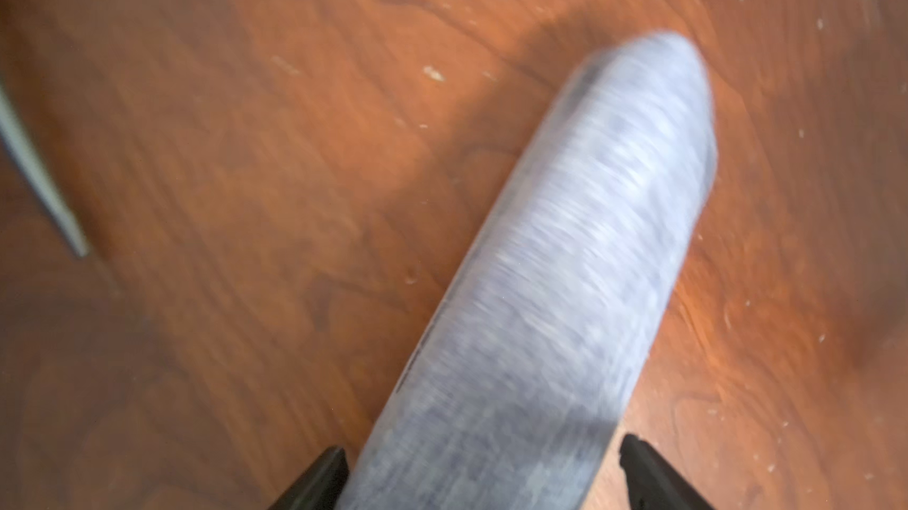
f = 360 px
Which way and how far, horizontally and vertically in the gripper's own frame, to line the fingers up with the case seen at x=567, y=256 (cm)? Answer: 2 to the right, then 5 up
